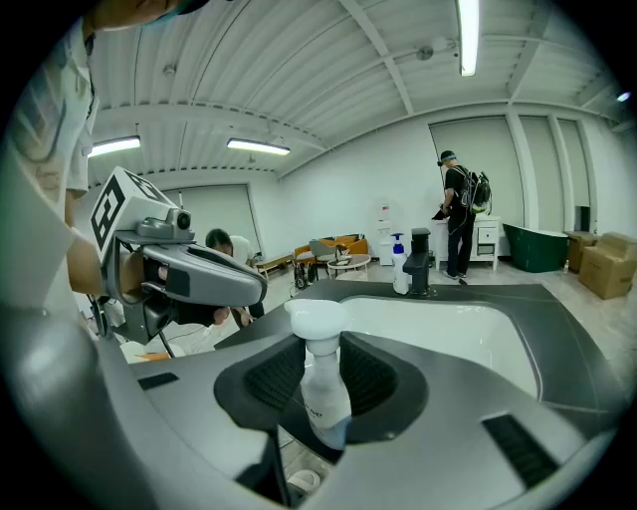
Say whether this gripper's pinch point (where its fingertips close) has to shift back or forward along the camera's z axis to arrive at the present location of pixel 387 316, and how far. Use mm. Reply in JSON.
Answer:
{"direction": "forward", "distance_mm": 287}

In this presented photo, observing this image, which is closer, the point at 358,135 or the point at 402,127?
the point at 402,127

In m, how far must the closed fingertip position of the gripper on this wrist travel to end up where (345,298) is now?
0.394

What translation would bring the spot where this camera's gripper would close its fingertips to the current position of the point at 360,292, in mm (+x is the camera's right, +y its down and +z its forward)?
(140, 68, 392)

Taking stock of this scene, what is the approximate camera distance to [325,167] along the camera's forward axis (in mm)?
3279

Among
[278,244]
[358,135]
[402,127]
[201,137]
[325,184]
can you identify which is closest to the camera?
[201,137]

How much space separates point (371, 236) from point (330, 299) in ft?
9.603

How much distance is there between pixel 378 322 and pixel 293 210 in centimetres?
416.9

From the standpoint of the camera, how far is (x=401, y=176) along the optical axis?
97.65 inches

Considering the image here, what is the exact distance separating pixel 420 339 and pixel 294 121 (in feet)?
10.690

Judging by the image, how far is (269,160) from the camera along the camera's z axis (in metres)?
3.361

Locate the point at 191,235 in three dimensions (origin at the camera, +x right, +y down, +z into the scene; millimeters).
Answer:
(-146, -24, 138)

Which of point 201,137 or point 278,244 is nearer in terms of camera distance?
point 201,137

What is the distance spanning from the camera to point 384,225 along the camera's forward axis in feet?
8.725

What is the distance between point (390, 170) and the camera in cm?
255.5

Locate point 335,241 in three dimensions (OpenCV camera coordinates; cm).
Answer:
(32.8, -35.5, 343.9)

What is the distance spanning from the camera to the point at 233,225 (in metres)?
3.494

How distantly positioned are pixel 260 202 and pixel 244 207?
0.451m

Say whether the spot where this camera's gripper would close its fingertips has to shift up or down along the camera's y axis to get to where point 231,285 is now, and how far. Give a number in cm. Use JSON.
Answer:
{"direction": "up", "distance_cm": 3.2}

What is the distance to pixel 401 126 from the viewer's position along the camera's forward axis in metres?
2.148

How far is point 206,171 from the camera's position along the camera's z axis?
2.773 metres

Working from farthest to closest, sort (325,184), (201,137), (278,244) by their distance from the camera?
(278,244) → (325,184) → (201,137)

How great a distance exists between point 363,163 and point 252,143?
7.087ft

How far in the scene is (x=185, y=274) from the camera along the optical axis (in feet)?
0.284

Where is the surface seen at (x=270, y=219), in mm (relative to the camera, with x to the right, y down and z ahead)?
(-1449, -1054, 4067)

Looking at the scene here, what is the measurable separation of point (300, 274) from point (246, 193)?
280.0 centimetres
